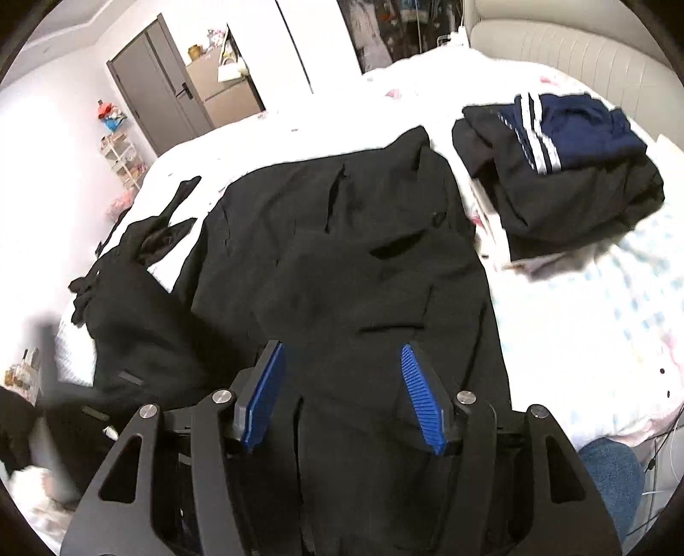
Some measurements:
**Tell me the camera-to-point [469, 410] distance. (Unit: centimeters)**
6.7 centimeters

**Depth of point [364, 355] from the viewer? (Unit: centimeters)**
26.4 centimeters

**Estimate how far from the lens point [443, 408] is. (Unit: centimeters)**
7.1 centimeters

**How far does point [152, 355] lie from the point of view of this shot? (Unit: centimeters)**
22.5 centimeters

